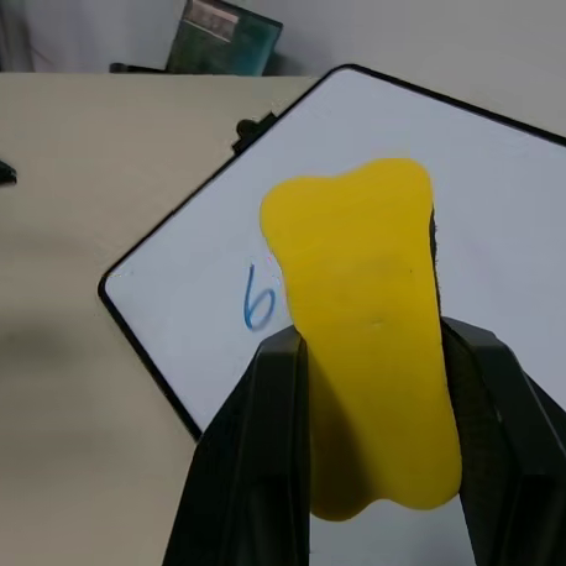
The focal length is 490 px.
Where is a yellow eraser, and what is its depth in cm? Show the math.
Position in the image: (346, 235)
Edge pixels: (342, 174), (383, 498)
Span in pixels = sqrt((383 - 342)**2 + (498 - 174)**2) = 327 px
Physical span ~ 6.2 cm
Distance = focal length * physical span / span in pixels = 490 * 6.2 / 327 = 9.3 cm
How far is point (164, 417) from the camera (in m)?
0.238
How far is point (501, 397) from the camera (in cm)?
7.0
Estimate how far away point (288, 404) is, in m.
0.071
